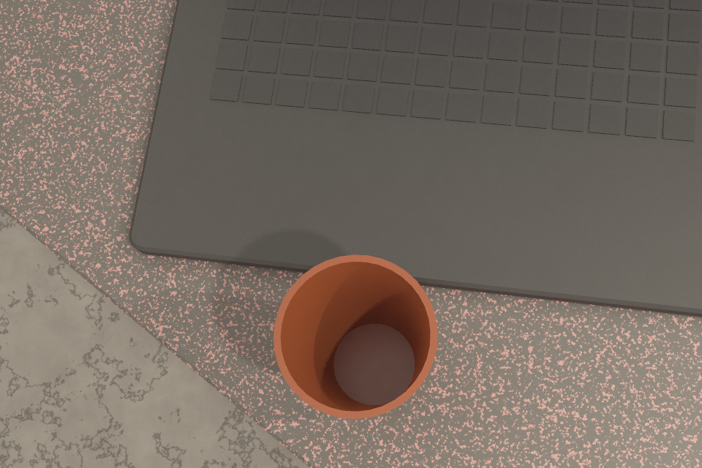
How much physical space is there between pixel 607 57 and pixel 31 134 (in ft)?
1.084

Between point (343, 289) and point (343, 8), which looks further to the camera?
point (343, 8)

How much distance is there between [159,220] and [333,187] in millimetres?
97

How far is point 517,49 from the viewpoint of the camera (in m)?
0.499

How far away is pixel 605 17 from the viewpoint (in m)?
0.499

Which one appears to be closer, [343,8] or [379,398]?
[379,398]

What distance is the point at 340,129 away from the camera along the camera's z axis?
49.9 cm

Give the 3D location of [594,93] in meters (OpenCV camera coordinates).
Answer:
(0.131, -0.075, 0.487)

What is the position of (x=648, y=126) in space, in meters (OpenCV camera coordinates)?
(0.157, -0.057, 0.479)

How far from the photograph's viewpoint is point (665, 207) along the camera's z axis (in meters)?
0.468

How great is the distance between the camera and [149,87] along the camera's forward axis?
532 mm

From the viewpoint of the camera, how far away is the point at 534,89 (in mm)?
492

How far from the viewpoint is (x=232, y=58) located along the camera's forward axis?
20.33 inches

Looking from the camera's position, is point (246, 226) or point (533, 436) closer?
point (533, 436)

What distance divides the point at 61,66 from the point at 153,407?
2.453 ft

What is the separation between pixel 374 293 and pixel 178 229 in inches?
5.03

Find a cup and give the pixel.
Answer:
[355,336]

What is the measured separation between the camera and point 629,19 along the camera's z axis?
498 millimetres
